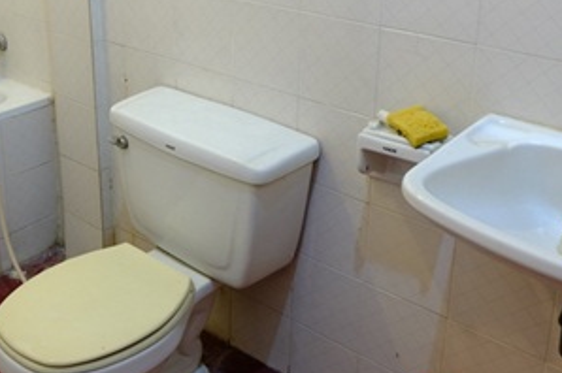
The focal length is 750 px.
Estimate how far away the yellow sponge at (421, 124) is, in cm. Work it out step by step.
Edges: (400, 109), (441, 142)
Real size ≈ 10.4 cm
Size in pixels = √((441 − 400)² + (142 − 109)²) = 53 px
Depth = focal length × real size ÷ size in pixels = 750 × 10.4 ÷ 53 = 147.2 cm
